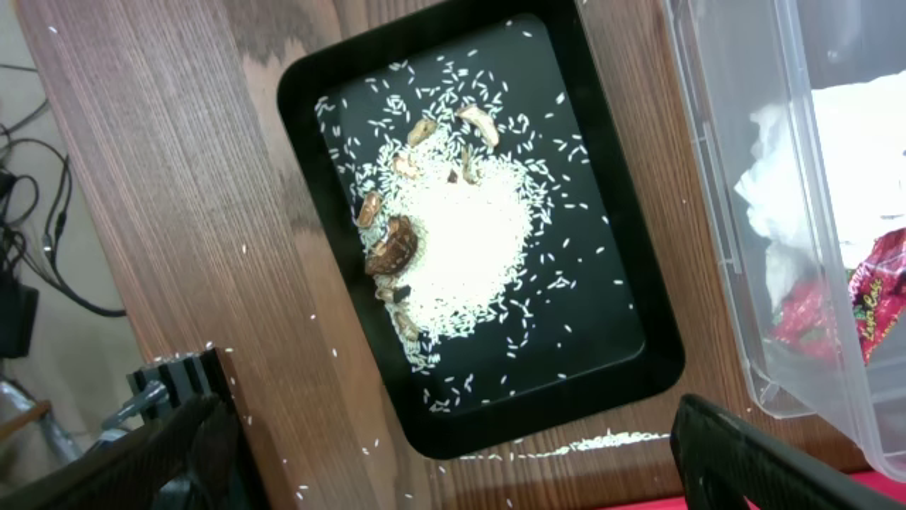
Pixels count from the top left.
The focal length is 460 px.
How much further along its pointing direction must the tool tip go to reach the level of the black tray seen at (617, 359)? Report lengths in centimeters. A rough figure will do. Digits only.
19

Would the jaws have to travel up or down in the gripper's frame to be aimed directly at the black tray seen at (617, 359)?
down

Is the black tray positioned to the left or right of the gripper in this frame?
right

